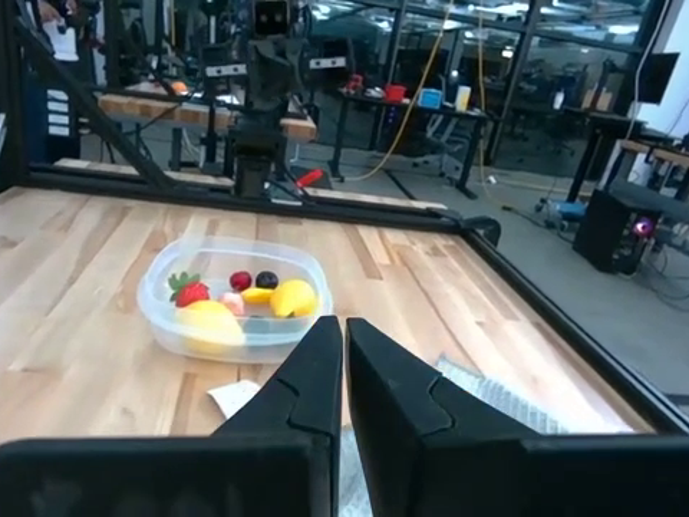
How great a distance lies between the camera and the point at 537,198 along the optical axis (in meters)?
4.535

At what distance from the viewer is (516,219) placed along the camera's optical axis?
4.069 meters

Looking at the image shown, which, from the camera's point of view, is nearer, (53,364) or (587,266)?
(53,364)

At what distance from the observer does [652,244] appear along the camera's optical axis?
3379 millimetres

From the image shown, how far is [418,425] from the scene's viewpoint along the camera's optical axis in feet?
0.203

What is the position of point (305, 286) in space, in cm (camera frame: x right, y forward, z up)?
(-4.0, 45.9, -2.7)

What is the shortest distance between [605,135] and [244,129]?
3.760 metres

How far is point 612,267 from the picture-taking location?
3244 mm

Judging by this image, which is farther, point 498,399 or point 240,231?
point 240,231

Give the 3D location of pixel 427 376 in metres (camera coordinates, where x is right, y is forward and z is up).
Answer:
(0.013, 0.076, -0.019)

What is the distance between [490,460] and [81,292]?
1.628 feet

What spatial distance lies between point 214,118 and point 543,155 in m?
3.954

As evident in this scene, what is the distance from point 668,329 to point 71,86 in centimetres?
296.2

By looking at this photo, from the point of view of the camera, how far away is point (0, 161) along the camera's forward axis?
64.7cm

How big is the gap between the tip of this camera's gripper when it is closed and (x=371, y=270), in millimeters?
521

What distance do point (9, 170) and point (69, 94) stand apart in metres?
0.146

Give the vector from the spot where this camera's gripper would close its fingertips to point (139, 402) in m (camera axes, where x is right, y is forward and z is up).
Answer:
(-0.154, 0.227, -0.089)

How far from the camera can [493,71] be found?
14.326 ft

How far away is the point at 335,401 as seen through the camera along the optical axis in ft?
0.224

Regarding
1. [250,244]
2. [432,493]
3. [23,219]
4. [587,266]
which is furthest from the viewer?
[587,266]

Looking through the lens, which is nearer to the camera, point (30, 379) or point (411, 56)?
point (30, 379)

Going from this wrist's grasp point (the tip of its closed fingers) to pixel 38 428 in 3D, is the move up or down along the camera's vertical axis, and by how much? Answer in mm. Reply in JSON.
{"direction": "down", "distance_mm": 96}

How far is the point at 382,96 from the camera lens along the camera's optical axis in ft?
12.300

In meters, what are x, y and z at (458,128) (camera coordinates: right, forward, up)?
(1.024, 4.331, 1.179)

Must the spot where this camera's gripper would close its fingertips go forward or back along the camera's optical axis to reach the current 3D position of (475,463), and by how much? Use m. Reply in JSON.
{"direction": "back", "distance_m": 0.065}

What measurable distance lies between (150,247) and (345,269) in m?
0.251

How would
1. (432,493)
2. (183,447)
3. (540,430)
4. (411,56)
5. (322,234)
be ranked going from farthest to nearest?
(411,56) → (322,234) → (540,430) → (432,493) → (183,447)
